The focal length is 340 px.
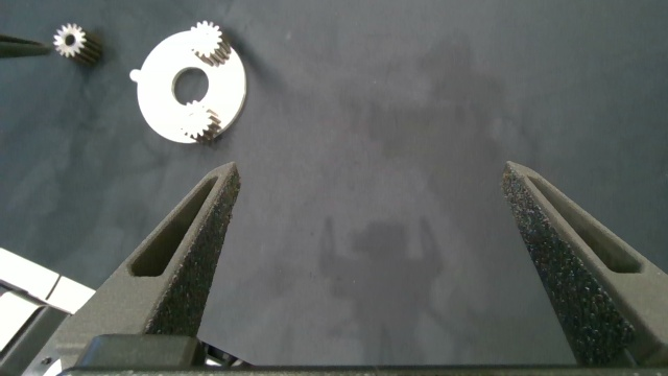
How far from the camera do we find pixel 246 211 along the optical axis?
399mm

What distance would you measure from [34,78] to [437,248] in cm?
55.5

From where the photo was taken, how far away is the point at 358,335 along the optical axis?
1.227 ft

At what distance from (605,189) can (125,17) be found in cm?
60.3

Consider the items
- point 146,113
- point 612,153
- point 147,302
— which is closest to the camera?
point 147,302

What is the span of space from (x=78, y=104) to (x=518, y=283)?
572 millimetres

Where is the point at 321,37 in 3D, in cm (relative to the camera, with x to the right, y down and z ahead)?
(-2.0, -17.9, 40.0)

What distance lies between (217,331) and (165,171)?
202 mm

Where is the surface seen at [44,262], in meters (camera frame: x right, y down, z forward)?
(-0.374, 0.094, 0.427)

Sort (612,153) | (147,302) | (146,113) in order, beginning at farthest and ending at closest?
(146,113) > (612,153) > (147,302)

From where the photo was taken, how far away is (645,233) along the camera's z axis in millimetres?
346

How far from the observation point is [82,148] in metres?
0.430

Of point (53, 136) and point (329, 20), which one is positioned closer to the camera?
point (329, 20)

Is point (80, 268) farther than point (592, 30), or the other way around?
point (80, 268)

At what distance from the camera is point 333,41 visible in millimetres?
398

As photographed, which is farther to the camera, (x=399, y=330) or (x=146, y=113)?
(x=146, y=113)

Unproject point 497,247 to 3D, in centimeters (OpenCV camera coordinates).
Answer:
(17.0, 6.3, 36.2)

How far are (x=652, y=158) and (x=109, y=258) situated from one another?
625mm

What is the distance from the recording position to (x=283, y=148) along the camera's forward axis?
1.305 feet

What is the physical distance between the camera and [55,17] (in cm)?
44.6

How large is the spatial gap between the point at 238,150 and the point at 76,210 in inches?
8.89

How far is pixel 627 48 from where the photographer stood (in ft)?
1.176

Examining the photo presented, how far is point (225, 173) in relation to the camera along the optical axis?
4.47 inches
